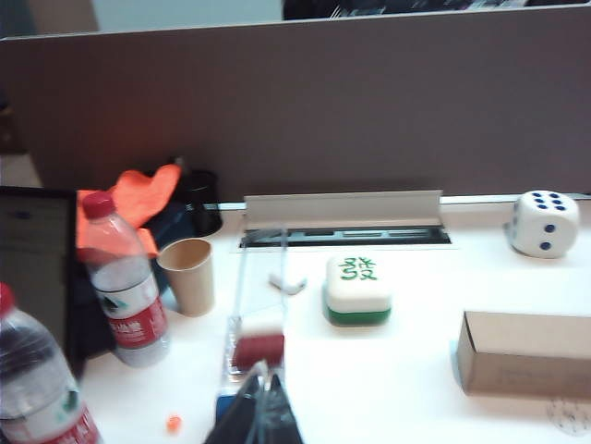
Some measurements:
**Question:** How far must I push the gripper forward so the fingertips line up with the brown rectangular box at 518,355?
**Answer:** About 0.248 m.

**Question:** You're trying to reach the brown rectangular box at 518,355. Move left or right?
**Answer:** Right.

